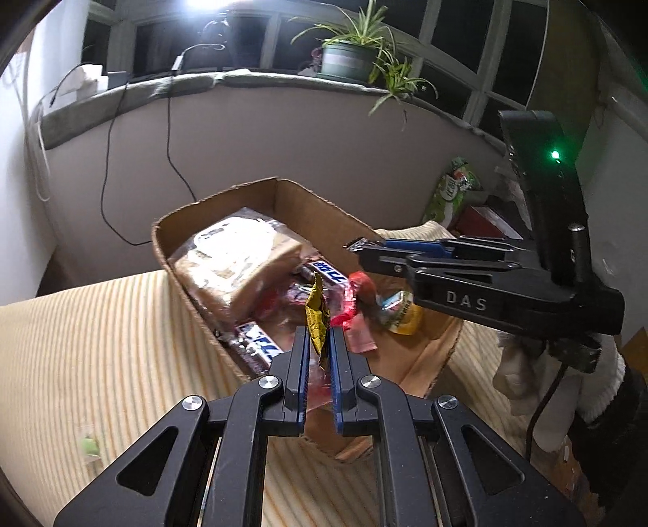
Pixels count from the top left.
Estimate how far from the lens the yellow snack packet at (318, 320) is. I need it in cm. about 11.1 cm
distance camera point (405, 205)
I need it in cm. about 79.3 cm
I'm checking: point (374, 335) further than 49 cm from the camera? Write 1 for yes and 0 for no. 0
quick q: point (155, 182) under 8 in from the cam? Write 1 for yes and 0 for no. 0
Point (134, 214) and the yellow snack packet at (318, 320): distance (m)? about 0.540 m
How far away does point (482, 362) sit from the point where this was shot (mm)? about 222 mm
